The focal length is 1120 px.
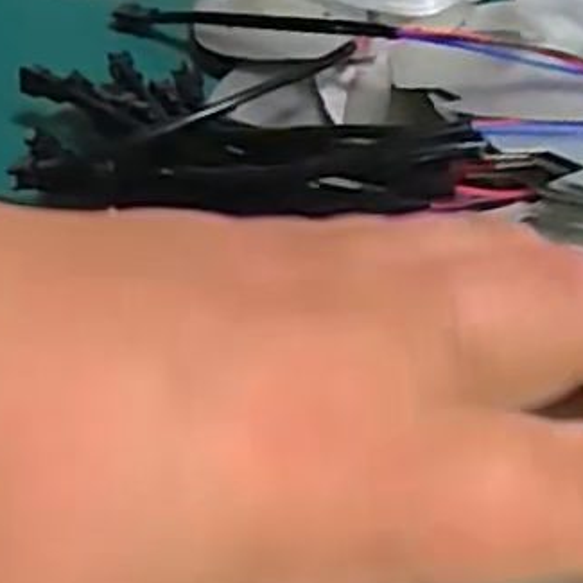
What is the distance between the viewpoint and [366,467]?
0.511ft

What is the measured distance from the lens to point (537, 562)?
0.547 feet

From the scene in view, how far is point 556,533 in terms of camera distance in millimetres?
163

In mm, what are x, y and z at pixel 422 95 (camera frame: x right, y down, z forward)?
(42, -63, 356)

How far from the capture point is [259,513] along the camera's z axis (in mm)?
155

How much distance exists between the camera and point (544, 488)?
0.161 metres

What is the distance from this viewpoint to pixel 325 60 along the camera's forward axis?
1.287ft

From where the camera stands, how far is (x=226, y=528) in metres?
0.154

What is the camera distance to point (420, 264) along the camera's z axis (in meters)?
0.182

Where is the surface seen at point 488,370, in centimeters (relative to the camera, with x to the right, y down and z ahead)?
(3.0, 1.2, 17.0)

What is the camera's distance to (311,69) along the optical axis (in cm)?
39.2

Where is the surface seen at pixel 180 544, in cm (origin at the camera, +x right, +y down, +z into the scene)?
(-1.5, 3.3, 15.3)

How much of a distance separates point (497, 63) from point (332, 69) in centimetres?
6.1
